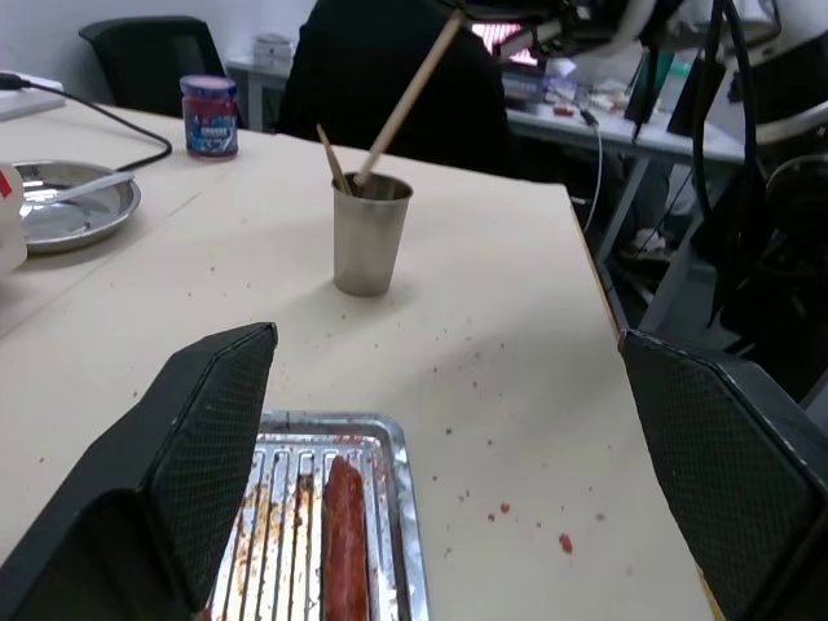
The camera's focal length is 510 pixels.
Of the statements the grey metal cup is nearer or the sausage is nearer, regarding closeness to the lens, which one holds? the sausage is nearer
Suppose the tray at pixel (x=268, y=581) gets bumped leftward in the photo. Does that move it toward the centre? no
